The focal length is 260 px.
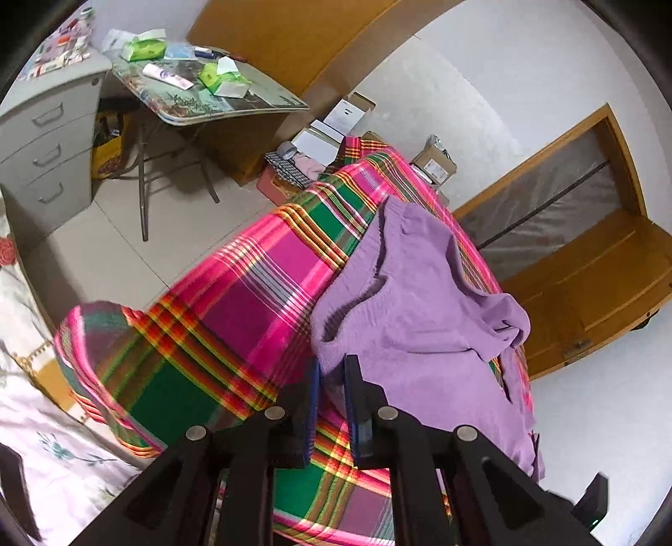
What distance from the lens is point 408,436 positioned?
6.6 cm

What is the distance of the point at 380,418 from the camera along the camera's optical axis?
7.6 centimetres

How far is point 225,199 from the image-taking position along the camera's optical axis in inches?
42.49

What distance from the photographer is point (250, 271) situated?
6.63 inches

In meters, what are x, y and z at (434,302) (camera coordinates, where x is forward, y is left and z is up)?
(0.295, -0.123, -0.009)

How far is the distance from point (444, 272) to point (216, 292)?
30.5 centimetres

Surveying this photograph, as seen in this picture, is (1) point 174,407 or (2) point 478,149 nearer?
(1) point 174,407

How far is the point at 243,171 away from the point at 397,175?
3.013ft

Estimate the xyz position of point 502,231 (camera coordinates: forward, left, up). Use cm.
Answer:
(160.1, -128.0, 48.1)

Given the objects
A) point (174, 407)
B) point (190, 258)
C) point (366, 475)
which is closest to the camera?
point (174, 407)

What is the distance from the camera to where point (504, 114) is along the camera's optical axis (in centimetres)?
91.7

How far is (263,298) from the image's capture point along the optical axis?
16.7 centimetres

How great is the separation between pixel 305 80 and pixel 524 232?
70.09 inches

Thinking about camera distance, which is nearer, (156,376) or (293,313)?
(156,376)

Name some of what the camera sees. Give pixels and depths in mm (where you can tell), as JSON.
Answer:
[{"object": "purple sweater", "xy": [420, 319], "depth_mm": 258}, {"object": "wooden door", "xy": [588, 293]}, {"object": "folding table", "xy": [202, 96], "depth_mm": 413}]

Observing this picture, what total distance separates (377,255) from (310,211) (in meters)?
0.08

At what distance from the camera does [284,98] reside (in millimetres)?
670

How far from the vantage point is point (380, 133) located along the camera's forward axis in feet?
4.16
